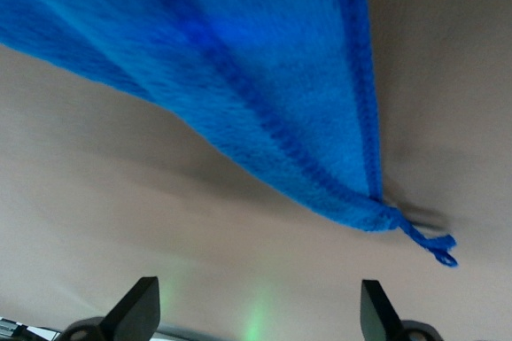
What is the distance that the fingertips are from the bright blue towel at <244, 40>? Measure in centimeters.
12.0cm from the fingertips.
